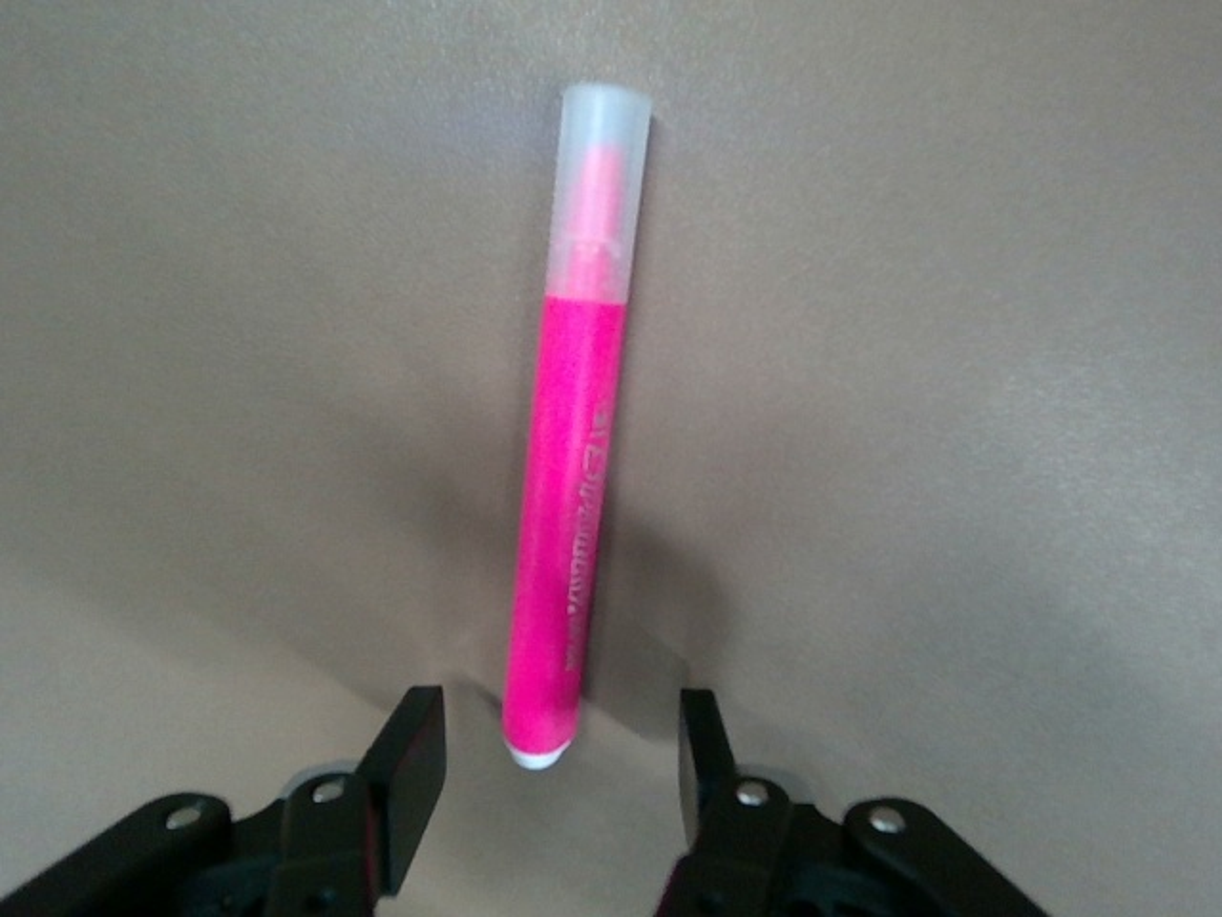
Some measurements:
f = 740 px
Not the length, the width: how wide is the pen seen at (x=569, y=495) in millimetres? Approximately 15 millimetres.
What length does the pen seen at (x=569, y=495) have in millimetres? It comes to about 129 millimetres.
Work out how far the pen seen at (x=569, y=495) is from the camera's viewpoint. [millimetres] 136 millimetres or so.
